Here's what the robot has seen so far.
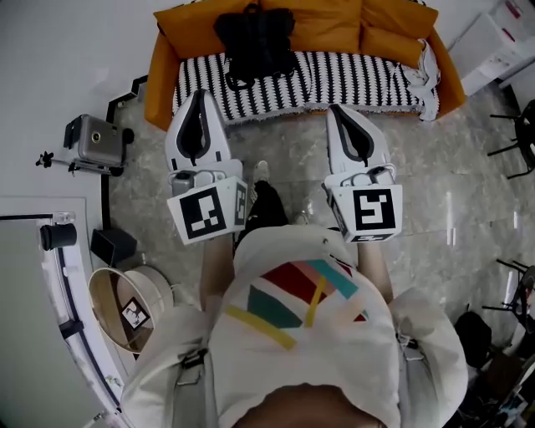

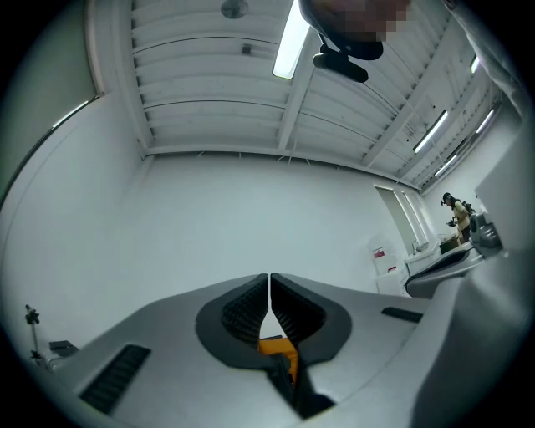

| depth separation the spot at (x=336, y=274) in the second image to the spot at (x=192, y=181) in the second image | 19.9cm |
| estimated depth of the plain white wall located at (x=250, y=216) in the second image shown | 120.6cm |
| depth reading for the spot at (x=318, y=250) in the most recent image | 117.0cm |
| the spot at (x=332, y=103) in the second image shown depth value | 119.4cm |
